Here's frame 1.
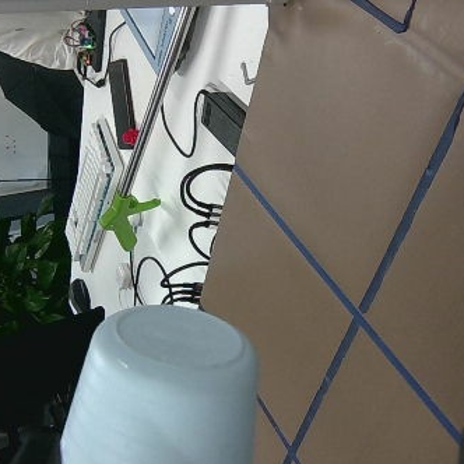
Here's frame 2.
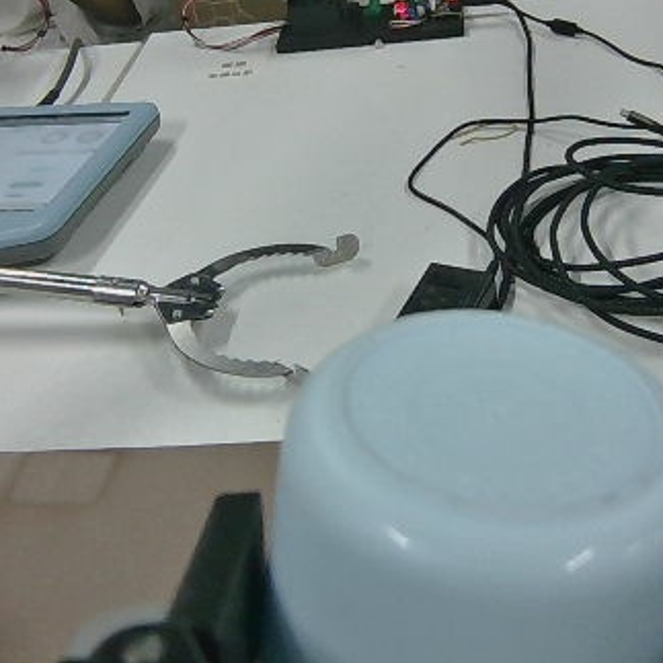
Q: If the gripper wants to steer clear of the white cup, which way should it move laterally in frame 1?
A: Right.
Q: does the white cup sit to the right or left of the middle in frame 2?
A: Right.
